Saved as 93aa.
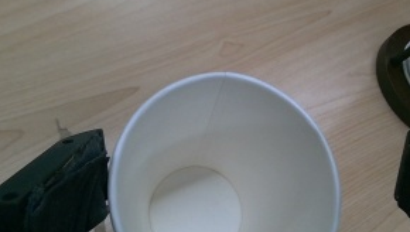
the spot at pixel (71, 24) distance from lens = 21.6 centimeters
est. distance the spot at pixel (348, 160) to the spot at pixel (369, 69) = 8.4 centimeters
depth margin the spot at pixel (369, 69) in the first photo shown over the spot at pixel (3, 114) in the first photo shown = 5.9 centimeters
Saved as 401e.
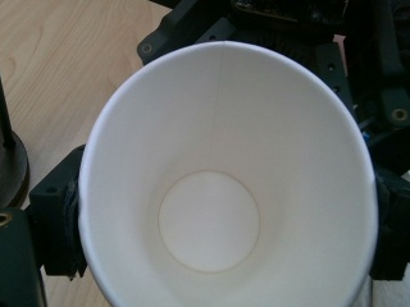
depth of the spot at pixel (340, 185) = 7.9 centimeters
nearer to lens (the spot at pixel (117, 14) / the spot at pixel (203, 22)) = the spot at pixel (203, 22)
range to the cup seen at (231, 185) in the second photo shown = 11.9 centimeters
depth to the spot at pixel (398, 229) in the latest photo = 7.1 centimeters
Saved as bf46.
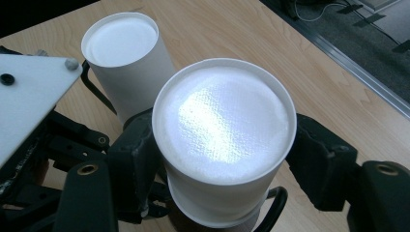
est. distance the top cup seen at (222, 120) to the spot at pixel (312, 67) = 30.7 centimeters
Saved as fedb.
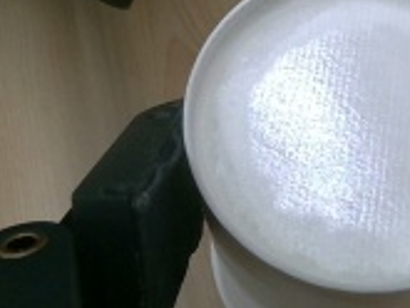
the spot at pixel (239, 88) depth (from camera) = 8.7 centimeters
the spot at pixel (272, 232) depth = 7.7 centimeters
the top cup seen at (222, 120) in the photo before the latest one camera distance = 8.3 centimeters
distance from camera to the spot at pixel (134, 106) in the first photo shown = 19.9 centimeters
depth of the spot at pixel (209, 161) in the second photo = 11.4 centimeters
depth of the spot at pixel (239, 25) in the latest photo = 8.9 centimeters
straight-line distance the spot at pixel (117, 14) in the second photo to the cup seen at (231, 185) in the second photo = 34.7 centimeters
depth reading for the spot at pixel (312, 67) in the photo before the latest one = 33.1 centimeters
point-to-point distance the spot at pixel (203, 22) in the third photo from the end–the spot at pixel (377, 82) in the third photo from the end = 8.3 centimeters
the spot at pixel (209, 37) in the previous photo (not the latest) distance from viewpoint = 37.1 centimeters
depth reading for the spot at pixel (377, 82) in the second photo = 12.3 centimeters
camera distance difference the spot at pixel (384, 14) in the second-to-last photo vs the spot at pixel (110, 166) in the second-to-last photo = 118.7 centimeters
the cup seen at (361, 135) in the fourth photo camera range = 8.0 centimeters
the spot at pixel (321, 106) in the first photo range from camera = 22.1 centimeters
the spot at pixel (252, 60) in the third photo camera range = 34.3 centimeters
